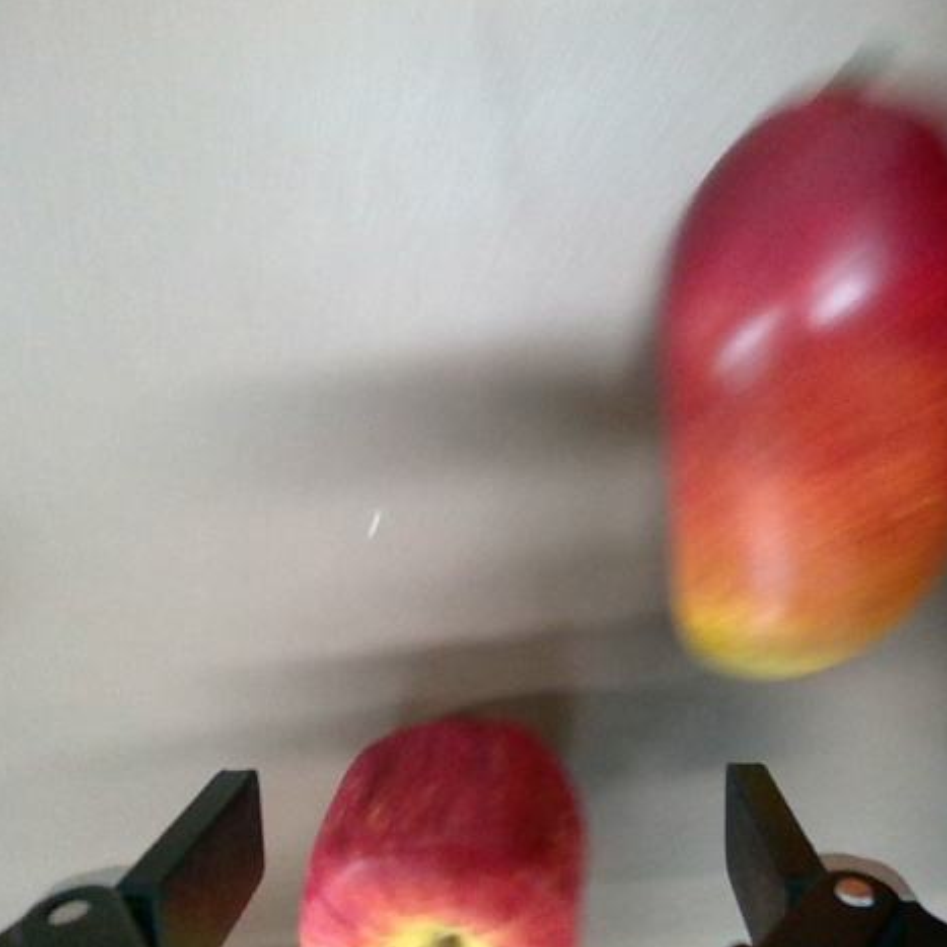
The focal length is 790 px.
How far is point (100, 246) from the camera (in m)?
0.18
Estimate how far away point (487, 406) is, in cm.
19.1
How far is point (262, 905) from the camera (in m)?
0.24
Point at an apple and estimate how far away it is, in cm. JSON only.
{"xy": [441, 846], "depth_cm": 16.1}
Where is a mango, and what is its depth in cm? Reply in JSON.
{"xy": [828, 390], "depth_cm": 13.3}
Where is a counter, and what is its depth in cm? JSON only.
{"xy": [197, 299], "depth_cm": 18.4}
